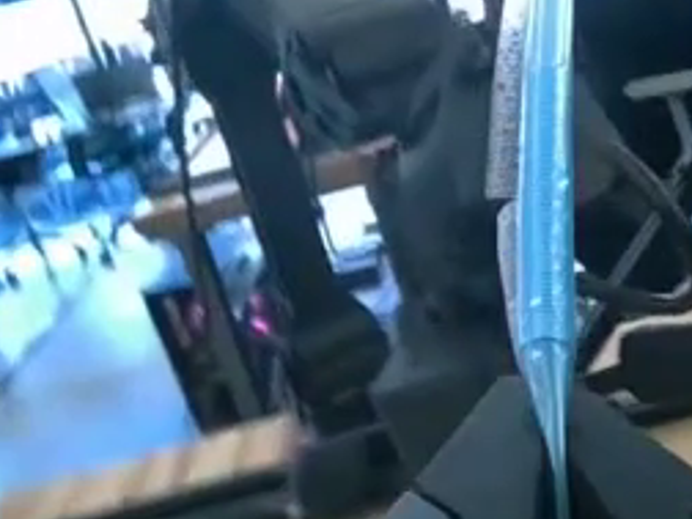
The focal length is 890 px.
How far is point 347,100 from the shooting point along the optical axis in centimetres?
36.6

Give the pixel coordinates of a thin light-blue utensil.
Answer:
(520, 179)

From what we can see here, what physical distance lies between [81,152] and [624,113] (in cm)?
285.5

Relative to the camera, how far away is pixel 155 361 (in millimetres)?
3488

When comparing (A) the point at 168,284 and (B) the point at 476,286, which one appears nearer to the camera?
(B) the point at 476,286

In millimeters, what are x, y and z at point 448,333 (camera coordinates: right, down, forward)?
(43, 30, 358)

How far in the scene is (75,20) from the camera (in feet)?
13.842

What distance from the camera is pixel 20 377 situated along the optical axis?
3776 mm

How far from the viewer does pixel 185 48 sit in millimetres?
585

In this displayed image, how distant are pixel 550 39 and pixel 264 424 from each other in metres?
0.810

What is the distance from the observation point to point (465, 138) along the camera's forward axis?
306 mm

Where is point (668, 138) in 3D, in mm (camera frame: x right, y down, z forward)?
(792, -297, 2100)

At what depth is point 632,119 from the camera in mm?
2113

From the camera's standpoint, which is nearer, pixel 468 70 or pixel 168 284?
pixel 468 70

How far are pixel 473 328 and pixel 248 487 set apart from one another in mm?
483

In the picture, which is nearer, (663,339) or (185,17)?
(663,339)

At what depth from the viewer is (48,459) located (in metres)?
2.987
